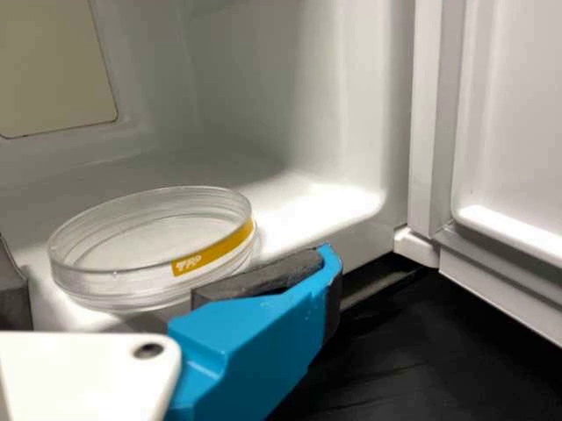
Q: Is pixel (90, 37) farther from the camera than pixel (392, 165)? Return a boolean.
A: true
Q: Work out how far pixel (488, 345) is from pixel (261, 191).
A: They're about 16.5 centimetres apart.
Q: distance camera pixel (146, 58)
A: Estimated at 40.3 centimetres.
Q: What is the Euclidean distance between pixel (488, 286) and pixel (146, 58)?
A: About 36.9 centimetres.
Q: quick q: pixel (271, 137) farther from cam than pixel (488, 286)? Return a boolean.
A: true
